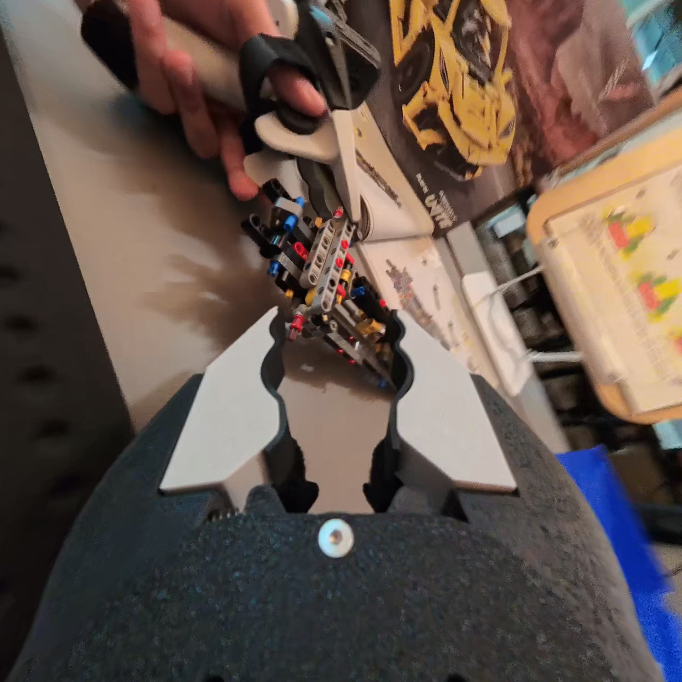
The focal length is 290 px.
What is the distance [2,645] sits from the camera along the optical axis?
0.089 metres

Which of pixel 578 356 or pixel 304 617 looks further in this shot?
pixel 578 356

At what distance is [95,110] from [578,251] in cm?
51.7

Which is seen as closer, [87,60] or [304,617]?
[304,617]

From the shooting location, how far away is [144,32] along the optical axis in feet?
0.463

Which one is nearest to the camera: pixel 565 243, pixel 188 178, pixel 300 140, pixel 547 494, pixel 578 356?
pixel 547 494

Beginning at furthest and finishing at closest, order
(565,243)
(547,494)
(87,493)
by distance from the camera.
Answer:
(565,243)
(87,493)
(547,494)

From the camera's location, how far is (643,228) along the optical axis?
0.363m

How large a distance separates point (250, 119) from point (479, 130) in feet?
1.116

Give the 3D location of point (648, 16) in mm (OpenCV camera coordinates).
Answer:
(3272, -3453, 3042)

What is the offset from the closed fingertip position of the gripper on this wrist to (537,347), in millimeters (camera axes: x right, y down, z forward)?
(1241, 54, 1649)

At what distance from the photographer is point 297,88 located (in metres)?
0.162

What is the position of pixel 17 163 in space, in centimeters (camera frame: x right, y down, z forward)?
(-14.6, -8.0, 12.9)

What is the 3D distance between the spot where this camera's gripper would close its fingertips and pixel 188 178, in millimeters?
157

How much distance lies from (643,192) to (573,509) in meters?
0.504

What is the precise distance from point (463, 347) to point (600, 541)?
385 millimetres

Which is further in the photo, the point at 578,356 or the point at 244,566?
the point at 578,356

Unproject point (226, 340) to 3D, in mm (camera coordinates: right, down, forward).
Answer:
(-75, 0, 188)

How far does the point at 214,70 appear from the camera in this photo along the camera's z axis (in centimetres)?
16.9

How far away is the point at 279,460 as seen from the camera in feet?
0.238

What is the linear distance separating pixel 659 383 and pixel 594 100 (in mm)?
349

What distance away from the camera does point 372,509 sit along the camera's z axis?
222 mm

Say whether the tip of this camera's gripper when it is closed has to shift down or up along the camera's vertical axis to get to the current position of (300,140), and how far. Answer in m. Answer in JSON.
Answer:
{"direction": "up", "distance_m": 0.106}

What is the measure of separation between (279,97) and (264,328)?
147 millimetres

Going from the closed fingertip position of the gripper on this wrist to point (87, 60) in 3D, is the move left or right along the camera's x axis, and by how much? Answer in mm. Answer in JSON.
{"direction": "left", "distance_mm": 159}

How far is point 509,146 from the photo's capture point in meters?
0.377

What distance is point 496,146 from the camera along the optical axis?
384mm
